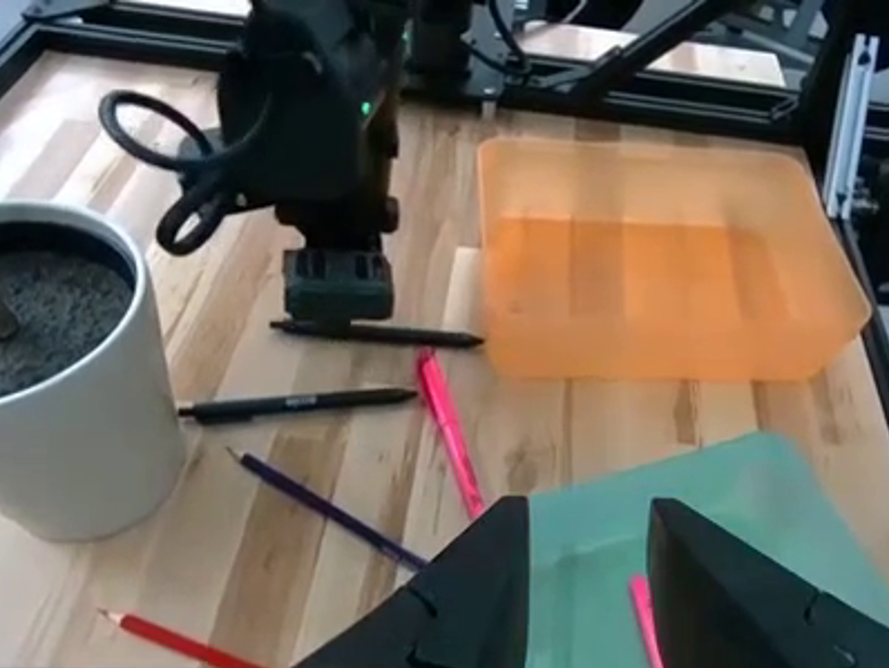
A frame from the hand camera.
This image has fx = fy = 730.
If the pink pen located at 427,367 is dragged toward the black pen located at 220,412, which side of the pink pen located at 427,367 leads, left or right?
Answer: left
Pulling the white pot located at 65,450 to centre it in the picture: is the trailing edge its right or left side?
Answer: left
In the camera's view, should the gripper head right or left to get from the pink pen located at 427,367 to the black pen located at 220,412?
Answer: left
